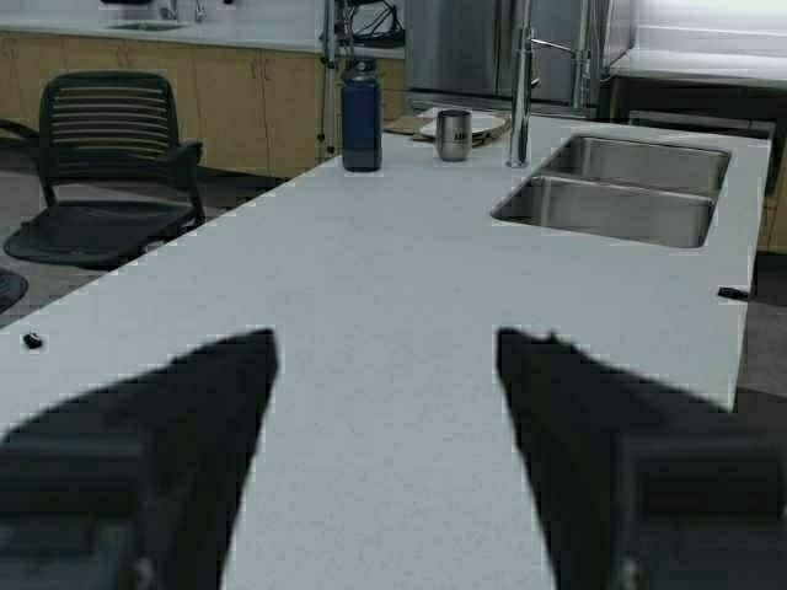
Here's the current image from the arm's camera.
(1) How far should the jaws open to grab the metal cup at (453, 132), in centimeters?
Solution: Approximately 7.6 centimeters.
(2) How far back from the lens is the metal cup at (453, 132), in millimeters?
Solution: About 1743 millimeters from the camera.
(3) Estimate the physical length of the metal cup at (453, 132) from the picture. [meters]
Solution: Estimated 0.110 meters.
